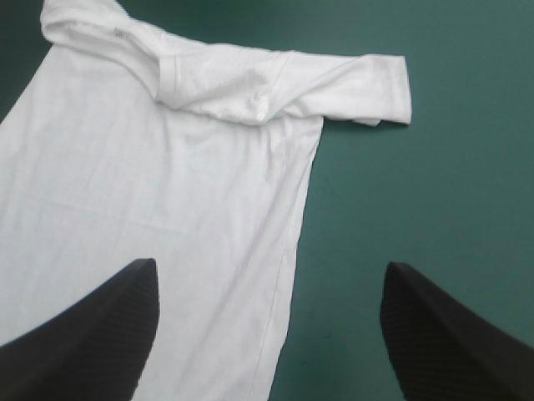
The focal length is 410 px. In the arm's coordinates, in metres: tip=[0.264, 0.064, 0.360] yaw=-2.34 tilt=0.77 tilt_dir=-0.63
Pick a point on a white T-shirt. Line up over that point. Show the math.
White T-shirt: at (167, 192)
Where the gripper would land: (302, 333)
Gap right in the picture ≈ -0.141 m
Gap up in the picture ≈ 0.137 m
Picture right, in the arm's axes = (cos(yaw), sin(yaw)) = (cos(-2.34), sin(-2.34)) = (-0.696, -0.718)
Picture up, in the arm's axes = (-sin(yaw), cos(yaw)) = (0.718, -0.696)
Move = gap right × picture right + gap up × picture up = -0.141 × (-0.696, -0.718) + 0.137 × (0.718, -0.696) = (0.197, 0.006) m
Goal = tip + move = (0.264, 0.064) + (0.197, 0.006) = (0.461, 0.070) m
Length of the move = √(0.197² + 0.006²) = 0.197 m
Lined up before moving (within 0.02 m)? 0.197 ≥ 0.02, so no
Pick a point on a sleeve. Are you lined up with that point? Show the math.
Sleeve: at (366, 83)
Where the gripper would land: (302, 333)
Gap right in the picture ≈ 0.076 m
Gap up in the picture ≈ 0.267 m
Picture right, in the arm's axes = (cos(yaw), sin(yaw)) = (cos(-2.34), sin(-2.34)) = (-0.696, -0.718)
Picture up, in the arm's axes = (-sin(yaw), cos(yaw)) = (0.718, -0.696)
Move = gap right × picture right + gap up × picture up = 0.076 × (-0.696, -0.718) + 0.267 × (0.718, -0.696) = (0.139, -0.240) m
Goal = tip + move = (0.264, 0.064) + (0.139, -0.240) = (0.403, -0.176) m
Length of the move = √(0.139² + (-0.240)²) = 0.277 m
Lined up (within 0.02 m)? 0.277 ≥ 0.02, so no
